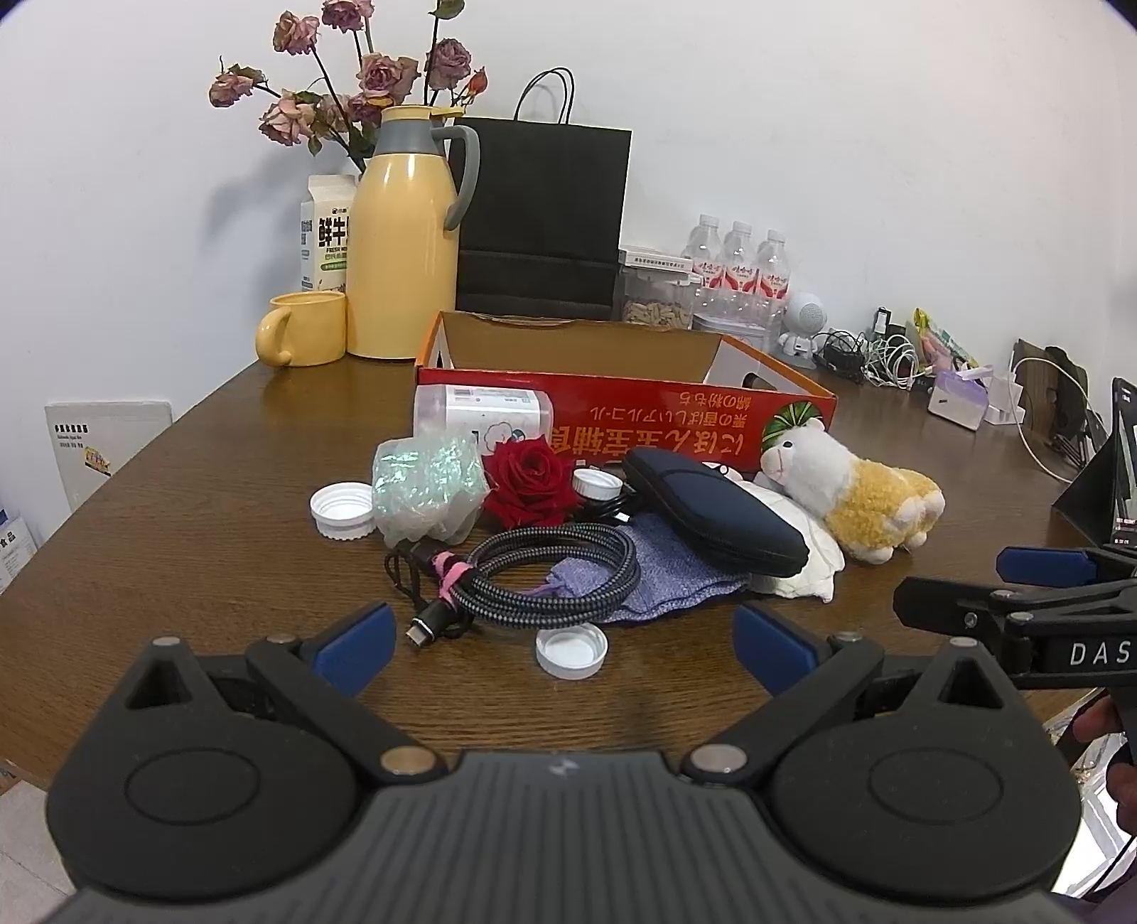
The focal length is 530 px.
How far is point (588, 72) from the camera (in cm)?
66.6
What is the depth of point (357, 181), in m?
0.609
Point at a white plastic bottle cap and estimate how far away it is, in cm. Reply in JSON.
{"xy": [572, 651], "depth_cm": 21.1}
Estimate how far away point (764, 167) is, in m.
0.758
